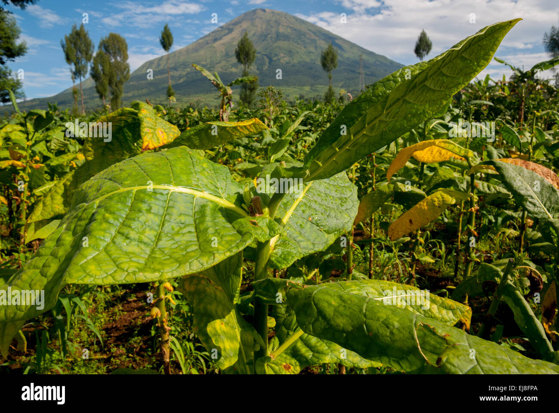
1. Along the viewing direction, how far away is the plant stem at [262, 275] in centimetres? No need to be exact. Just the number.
97
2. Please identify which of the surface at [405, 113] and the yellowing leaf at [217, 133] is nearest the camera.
surface at [405, 113]
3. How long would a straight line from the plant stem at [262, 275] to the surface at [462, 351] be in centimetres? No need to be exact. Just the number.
45
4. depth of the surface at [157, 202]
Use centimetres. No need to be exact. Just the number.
83
